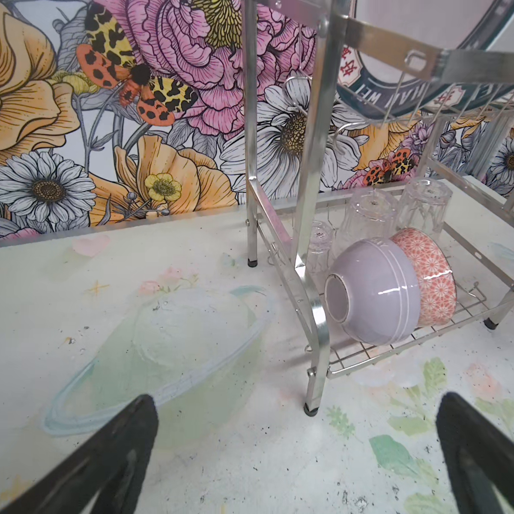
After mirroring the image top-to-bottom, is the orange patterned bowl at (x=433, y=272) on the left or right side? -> right
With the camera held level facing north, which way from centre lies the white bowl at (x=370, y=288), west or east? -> east
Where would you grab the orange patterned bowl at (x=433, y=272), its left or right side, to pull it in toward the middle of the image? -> left
